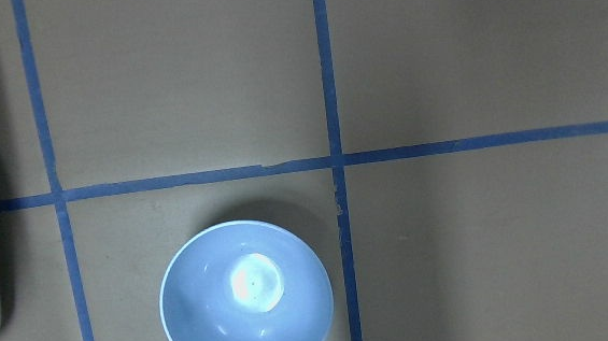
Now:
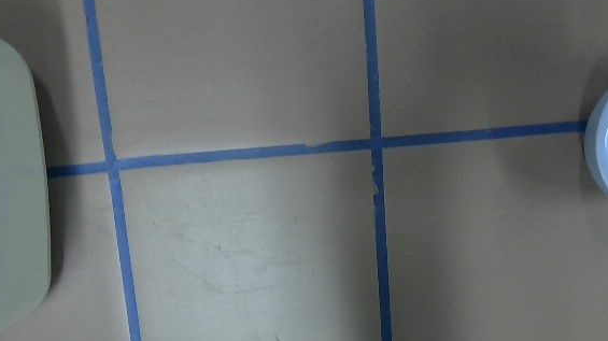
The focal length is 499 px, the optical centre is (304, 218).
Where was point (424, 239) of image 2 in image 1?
[394, 260]
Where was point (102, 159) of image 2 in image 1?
[47, 191]
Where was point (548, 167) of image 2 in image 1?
[524, 178]
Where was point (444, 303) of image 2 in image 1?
[420, 327]
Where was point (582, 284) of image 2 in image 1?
[567, 301]
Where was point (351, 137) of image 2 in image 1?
[310, 155]
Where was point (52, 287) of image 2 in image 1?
[3, 328]
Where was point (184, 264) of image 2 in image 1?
[141, 297]
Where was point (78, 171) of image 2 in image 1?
[22, 205]
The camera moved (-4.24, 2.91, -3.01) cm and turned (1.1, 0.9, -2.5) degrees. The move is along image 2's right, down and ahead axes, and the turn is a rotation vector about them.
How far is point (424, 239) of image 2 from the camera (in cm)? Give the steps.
Same point in image 1: (394, 260)
Lens distortion: small
With the camera's turn undone = (394, 260) rotated by (-1.1, -0.9, 2.5) degrees = (384, 273)
Parallax in x = 384 − 424 = -40 px
Pixels from centre = 384 − 304 = 80 px
Depth = (focal length × move right − pixels from centre × move ahead) ÷ parallax = (499 × (-4.24) − 80 × (-3.01)) ÷ (-40) = (-2115.76 − (-240.8)) ÷ (-40) = -1874.96 ÷ (-40) = 46.9 cm
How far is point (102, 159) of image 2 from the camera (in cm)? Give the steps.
Same point in image 1: (47, 191)
Lens distortion: small
With the camera's turn undone = (47, 191) rotated by (-1.1, -0.9, 2.5) degrees = (39, 189)
Parallax in x = 39 − 102 = -63 px
Pixels from centre = 39 − 304 = -265 px
Depth = (focal length × move right − pixels from centre × move ahead) ÷ parallax = (499 × (-4.24) − (-265) × (-3.01)) ÷ (-63) = (-2115.76 − 797.65) ÷ (-63) = -2913.41 ÷ (-63) = 46.2 cm
